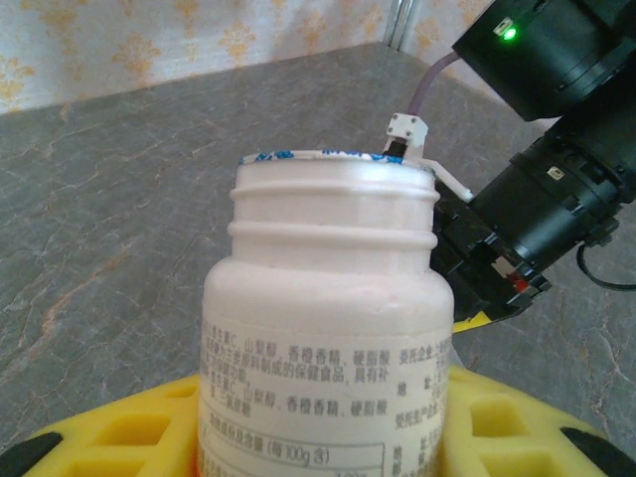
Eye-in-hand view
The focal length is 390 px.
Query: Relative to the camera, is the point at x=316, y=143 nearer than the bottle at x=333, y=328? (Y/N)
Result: N
